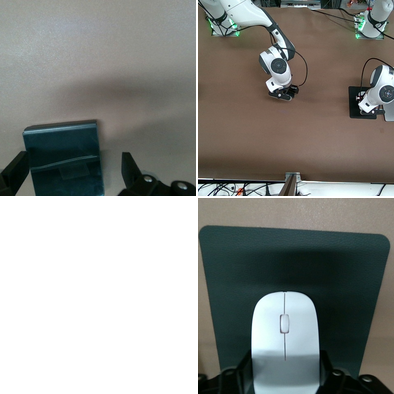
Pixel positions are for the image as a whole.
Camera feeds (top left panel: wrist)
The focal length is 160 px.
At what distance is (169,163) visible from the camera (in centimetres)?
17.4

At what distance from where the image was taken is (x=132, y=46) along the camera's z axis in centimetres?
15.3

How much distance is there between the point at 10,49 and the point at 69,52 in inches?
2.27

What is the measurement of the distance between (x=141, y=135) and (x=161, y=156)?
3.3 cm

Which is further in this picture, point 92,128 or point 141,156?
point 141,156

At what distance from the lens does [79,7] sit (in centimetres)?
14.5

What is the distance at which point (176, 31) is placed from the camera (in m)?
0.152

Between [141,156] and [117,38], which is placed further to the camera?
[141,156]

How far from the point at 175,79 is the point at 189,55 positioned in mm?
25

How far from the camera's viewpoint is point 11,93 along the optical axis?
154 mm

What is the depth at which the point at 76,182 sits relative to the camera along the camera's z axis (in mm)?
155

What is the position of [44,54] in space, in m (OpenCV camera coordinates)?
(-0.052, -0.042, 0.150)

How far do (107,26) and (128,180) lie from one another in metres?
0.135

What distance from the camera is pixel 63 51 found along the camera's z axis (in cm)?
15.0

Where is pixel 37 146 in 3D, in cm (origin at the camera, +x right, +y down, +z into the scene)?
(-5.8, 4.6, 14.7)

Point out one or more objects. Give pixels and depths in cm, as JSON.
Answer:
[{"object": "black phone", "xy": [63, 151], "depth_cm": 15.0}]

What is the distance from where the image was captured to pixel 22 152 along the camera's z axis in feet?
0.452

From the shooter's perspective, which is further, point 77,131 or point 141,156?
point 141,156
